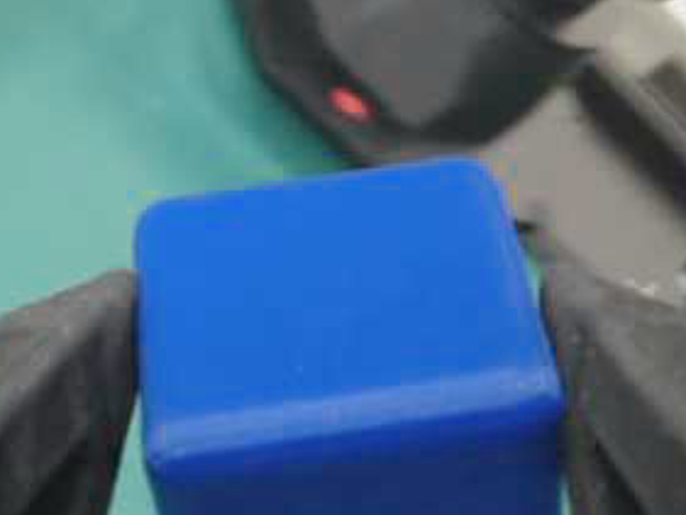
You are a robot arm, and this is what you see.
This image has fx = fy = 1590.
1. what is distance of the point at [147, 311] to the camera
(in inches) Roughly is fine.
Roughly 6 inches from the viewpoint.
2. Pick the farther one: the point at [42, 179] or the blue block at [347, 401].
The point at [42, 179] sits farther back.
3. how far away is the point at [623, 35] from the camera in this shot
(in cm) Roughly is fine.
97 centimeters from the camera.
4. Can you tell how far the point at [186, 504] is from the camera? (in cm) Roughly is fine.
Somewhere near 14 centimeters.
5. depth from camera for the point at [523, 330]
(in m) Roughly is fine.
0.15 meters from the camera.
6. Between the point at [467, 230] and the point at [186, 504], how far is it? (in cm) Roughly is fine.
It's about 4 centimeters.
